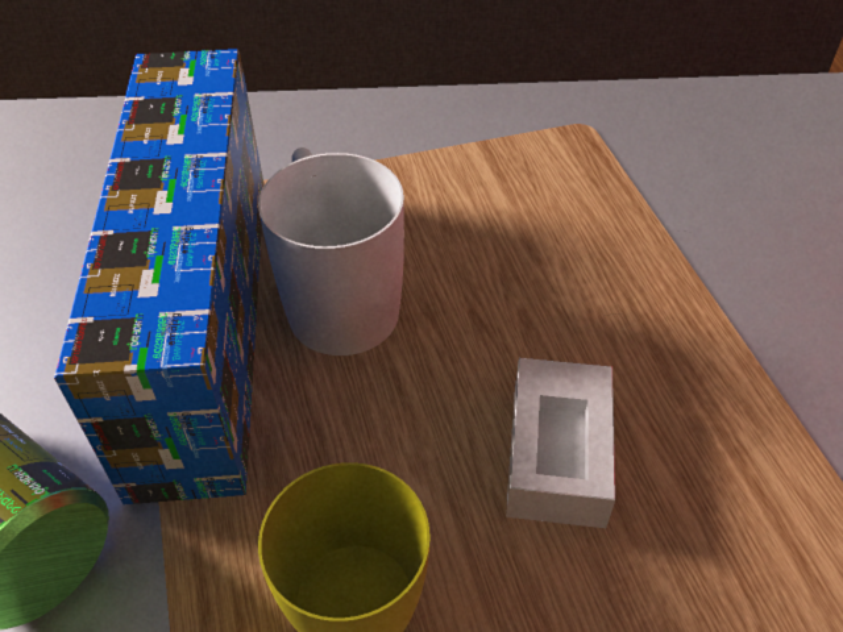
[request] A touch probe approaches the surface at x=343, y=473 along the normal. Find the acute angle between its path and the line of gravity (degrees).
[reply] 88
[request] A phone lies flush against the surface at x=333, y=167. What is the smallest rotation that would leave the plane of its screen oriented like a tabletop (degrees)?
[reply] 90
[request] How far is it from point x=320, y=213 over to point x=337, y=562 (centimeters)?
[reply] 18.8
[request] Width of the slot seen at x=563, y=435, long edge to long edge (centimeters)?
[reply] 2.3
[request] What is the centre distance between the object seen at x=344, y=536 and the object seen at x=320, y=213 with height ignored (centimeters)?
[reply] 16.9
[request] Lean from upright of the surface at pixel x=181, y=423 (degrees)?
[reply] 0
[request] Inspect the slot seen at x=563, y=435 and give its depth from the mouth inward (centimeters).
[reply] 1.0
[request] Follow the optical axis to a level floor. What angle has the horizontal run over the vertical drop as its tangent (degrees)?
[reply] 41
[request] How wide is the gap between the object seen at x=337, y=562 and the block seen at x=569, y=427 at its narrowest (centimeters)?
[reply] 5.0
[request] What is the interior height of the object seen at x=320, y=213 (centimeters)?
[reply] 8.0
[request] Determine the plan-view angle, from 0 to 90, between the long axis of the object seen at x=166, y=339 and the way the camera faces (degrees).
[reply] 5
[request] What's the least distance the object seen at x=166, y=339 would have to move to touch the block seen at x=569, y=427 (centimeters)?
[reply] 12.2
